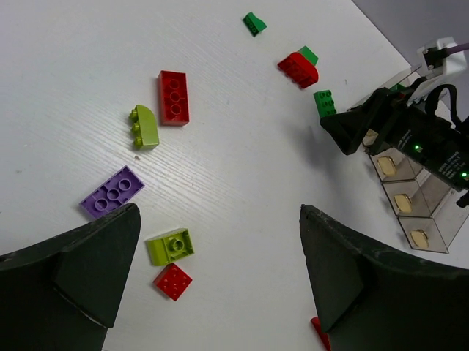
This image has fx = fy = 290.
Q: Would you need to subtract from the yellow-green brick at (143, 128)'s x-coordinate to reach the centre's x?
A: No
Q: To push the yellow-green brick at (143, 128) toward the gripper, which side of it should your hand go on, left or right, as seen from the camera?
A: Left
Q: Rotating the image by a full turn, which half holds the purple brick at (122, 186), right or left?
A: Left
